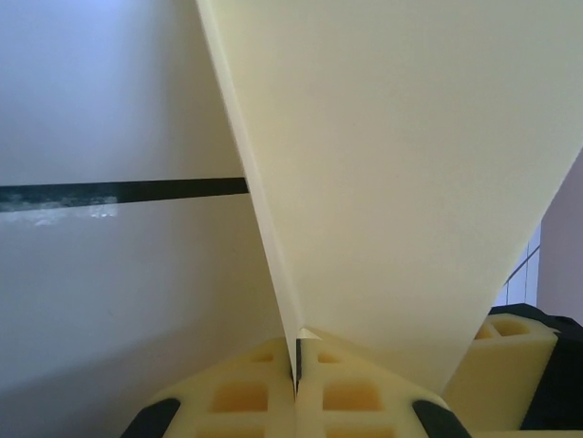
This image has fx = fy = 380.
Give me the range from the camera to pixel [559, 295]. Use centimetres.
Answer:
53.1 centimetres
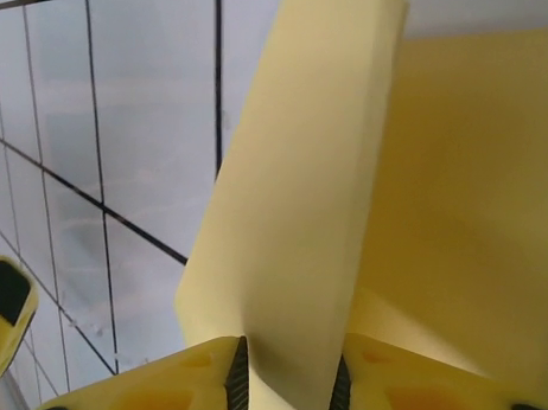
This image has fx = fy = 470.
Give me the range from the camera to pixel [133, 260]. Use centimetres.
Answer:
21.4 centimetres
